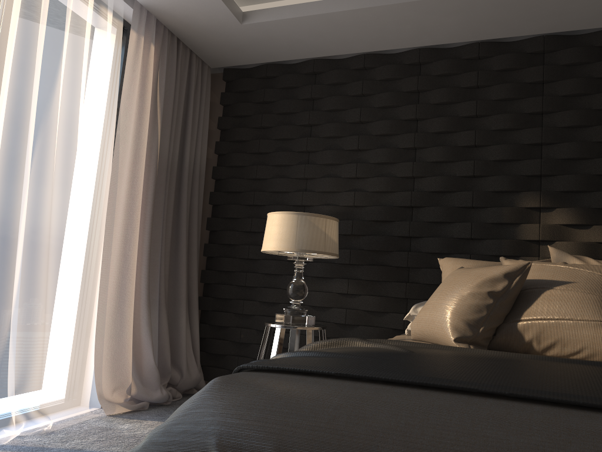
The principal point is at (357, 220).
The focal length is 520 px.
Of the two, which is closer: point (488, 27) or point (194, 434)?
point (194, 434)

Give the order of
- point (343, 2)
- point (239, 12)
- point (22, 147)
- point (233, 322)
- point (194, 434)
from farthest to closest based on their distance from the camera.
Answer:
point (233, 322)
point (239, 12)
point (343, 2)
point (22, 147)
point (194, 434)

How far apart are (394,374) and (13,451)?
2.01 meters

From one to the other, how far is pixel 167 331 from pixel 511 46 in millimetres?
2932

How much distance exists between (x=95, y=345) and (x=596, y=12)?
11.4ft

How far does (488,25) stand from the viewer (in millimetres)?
3198

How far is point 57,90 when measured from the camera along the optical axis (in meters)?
2.63

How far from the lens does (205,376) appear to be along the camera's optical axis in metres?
3.75

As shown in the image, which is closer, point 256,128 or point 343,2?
point 343,2

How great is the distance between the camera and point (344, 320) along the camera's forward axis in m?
3.43

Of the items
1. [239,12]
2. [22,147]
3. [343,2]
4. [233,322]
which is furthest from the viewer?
[233,322]

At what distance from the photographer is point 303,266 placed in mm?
3071

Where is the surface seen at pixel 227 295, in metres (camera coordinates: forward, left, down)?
(3.78, 0.96, 0.55)

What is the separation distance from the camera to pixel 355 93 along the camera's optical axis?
12.0 feet

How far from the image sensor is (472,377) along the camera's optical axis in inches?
52.9

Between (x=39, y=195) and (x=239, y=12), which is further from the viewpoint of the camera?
(x=239, y=12)

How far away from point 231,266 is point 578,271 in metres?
2.48

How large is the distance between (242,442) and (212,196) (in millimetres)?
2985

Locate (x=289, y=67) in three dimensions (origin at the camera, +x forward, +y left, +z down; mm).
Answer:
(3927, 518, -1164)

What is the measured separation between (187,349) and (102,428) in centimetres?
89

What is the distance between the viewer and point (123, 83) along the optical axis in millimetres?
3463

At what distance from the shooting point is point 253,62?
13.1ft

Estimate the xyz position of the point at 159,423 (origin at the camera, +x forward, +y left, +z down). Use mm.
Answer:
(2931, 1128, 1147)
